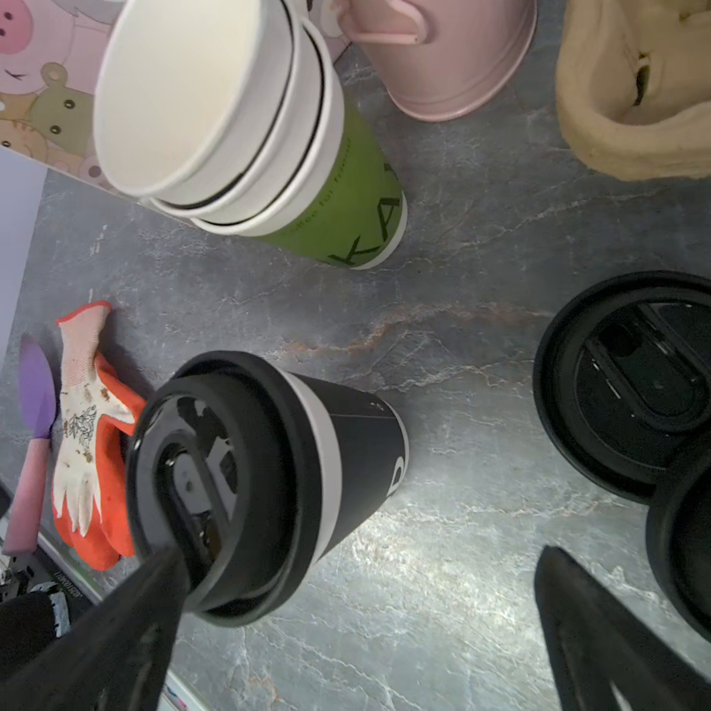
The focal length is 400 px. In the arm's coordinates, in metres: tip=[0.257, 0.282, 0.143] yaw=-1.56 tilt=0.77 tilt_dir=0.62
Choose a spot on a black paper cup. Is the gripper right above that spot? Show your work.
Black paper cup: pixel (267, 455)
Spot straight below the gripper: (481, 485)
Offset right in the picture ≈ -0.033 m
Offset up in the picture ≈ 0.023 m
Picture right, in the arm's axes = (cos(yaw), sin(yaw)) = (cos(-1.56), sin(-1.56)) = (0.011, -1.000)
Picture up, in the arm's axes = (-sin(yaw), cos(yaw)) = (1.000, 0.011)
Move = offset right * picture right + offset up * picture up = -0.033 * (0.011, -1.000) + 0.023 * (1.000, 0.011) = (0.023, 0.033) m
New position = tip + move = (0.257, 0.282) + (0.023, 0.033) = (0.280, 0.315) m
Distance to move = sqrt(0.023^2 + 0.033^2) = 0.040 m
Lined up (within 0.02 m)? 0.040 >= 0.02, so no
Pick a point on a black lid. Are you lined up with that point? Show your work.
Black lid: pixel (662, 354)
Spot straight below the gripper: (481, 485)
Offset right in the picture ≈ 0.078 m
Offset up in the picture ≈ 0.057 m
Picture right, in the arm's axes = (cos(yaw), sin(yaw)) = (cos(-1.56), sin(-1.56)) = (0.011, -1.000)
Picture up, in the arm's axes = (-sin(yaw), cos(yaw)) = (1.000, 0.011)
Move = offset right * picture right + offset up * picture up = 0.078 * (0.011, -1.000) + 0.057 * (1.000, 0.011) = (0.058, -0.077) m
New position = tip + move = (0.257, 0.282) + (0.058, -0.077) = (0.315, 0.205) m
Distance to move = sqrt(0.058^2 + (-0.077)^2) = 0.096 m
Lined up (within 0.02 m)? 0.096 >= 0.02, so no
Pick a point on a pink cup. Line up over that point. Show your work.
Pink cup: pixel (445, 50)
Spot straight below the gripper: (481, 485)
Offset right in the picture ≈ 0.003 m
Offset up in the picture ≈ 0.194 m
Picture right, in the arm's axes = (cos(yaw), sin(yaw)) = (cos(-1.56), sin(-1.56)) = (0.011, -1.000)
Picture up, in the arm's axes = (-sin(yaw), cos(yaw)) = (1.000, 0.011)
Move = offset right * picture right + offset up * picture up = 0.003 * (0.011, -1.000) + 0.194 * (1.000, 0.011) = (0.194, -0.001) m
New position = tip + move = (0.257, 0.282) + (0.194, -0.001) = (0.451, 0.281) m
Distance to move = sqrt(0.194^2 + (-0.001)^2) = 0.194 m
Already lined up (within 0.02 m)? 0.194 >= 0.02, so no
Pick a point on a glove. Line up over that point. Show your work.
Glove: pixel (101, 408)
Spot straight below the gripper: (481, 485)
Offset right in the picture ≈ -0.310 m
Offset up in the picture ≈ 0.036 m
Picture right, in the arm's axes = (cos(yaw), sin(yaw)) = (cos(-1.56), sin(-1.56)) = (0.011, -1.000)
Picture up, in the arm's axes = (-sin(yaw), cos(yaw)) = (1.000, 0.011)
Move = offset right * picture right + offset up * picture up = -0.310 * (0.011, -1.000) + 0.036 * (1.000, 0.011) = (0.033, 0.310) m
New position = tip + move = (0.257, 0.282) + (0.033, 0.310) = (0.290, 0.592) m
Distance to move = sqrt(0.033^2 + 0.310^2) = 0.312 m
Already lined up (within 0.02 m)? 0.312 >= 0.02, so no
